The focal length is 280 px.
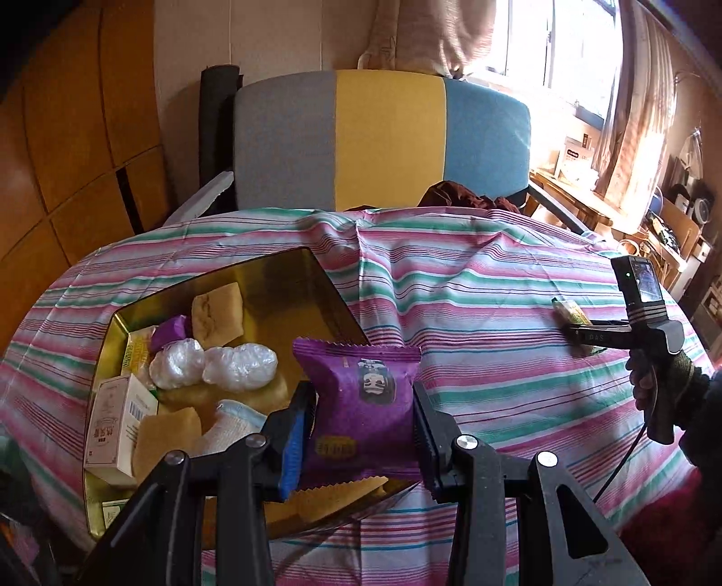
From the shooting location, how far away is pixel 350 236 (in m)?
0.40

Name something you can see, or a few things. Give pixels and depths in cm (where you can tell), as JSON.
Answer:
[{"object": "cracker packet", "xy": [571, 311], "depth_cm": 31.0}, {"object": "gold tin", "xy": [289, 275], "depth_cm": 33.4}, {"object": "dark red cloth", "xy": [456, 194], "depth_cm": 64.9}, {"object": "purple snack packet", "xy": [361, 406], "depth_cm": 9.4}, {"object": "small white box", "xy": [118, 424]}]

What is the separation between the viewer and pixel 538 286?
376 millimetres

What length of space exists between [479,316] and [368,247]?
0.620ft

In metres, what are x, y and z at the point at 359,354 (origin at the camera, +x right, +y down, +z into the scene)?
(0.000, 0.016, 0.112)

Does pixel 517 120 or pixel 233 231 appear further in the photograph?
pixel 517 120

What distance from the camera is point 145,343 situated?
0.25 m

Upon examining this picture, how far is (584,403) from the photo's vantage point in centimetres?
22.6

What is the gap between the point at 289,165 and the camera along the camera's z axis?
83.8cm

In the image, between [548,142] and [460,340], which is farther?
[548,142]

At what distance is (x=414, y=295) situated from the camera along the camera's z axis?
33.5 cm

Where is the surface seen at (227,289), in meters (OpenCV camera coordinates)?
(-0.149, -0.029, 0.288)

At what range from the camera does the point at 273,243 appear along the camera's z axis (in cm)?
42.3

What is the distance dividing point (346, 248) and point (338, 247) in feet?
0.04

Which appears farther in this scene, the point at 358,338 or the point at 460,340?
the point at 460,340

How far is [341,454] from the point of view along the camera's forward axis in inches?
3.39

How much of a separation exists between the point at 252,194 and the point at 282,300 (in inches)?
30.16

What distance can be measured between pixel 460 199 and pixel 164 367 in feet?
2.35
